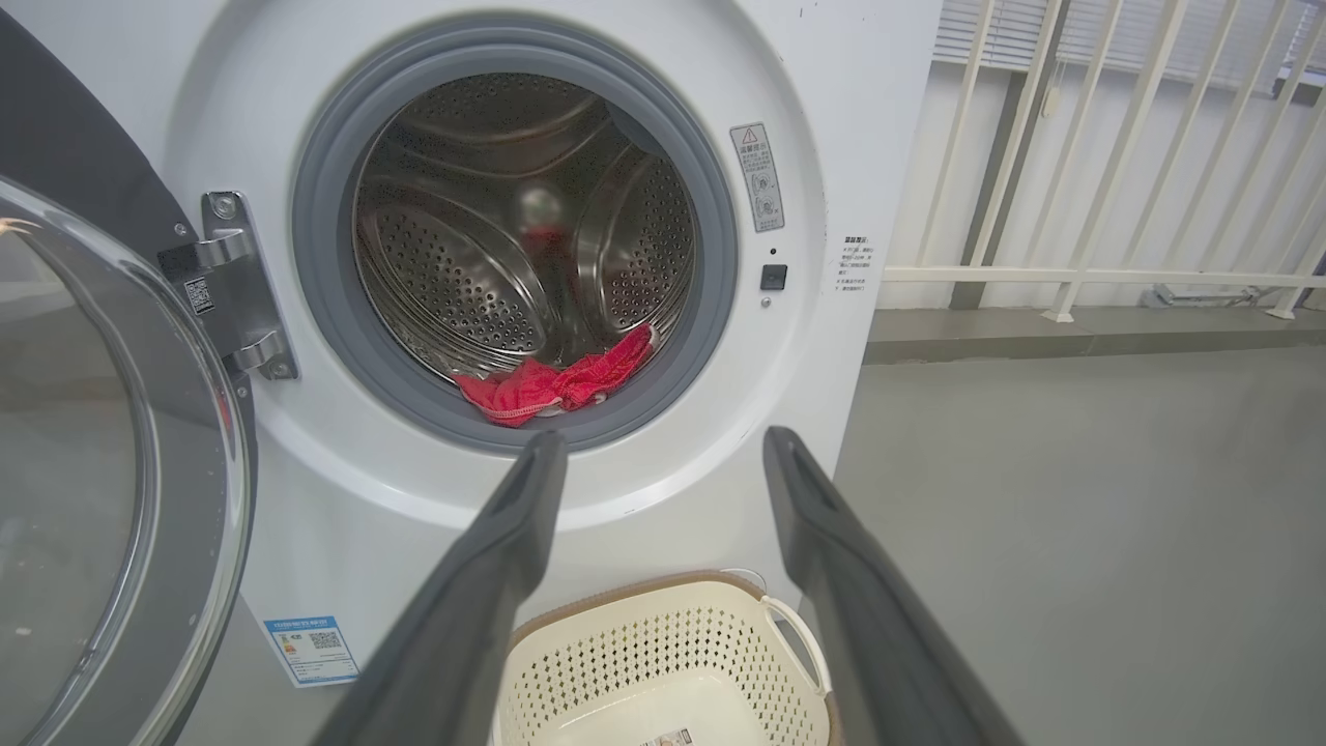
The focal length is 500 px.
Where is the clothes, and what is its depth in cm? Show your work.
Pixel: (554, 383)
Opposite edges: (473, 403), (646, 358)
Size in pixels = sqrt((646 - 473)^2 + (403 - 358)^2) = 179 px
Actual size ≈ 17.7 cm
Distance = focal length * actual size / size in pixels = 500 * 17.7 / 179 = 49.4 cm
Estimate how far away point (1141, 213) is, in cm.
158.5
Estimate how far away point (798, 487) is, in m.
0.084
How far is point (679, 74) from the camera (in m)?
0.353
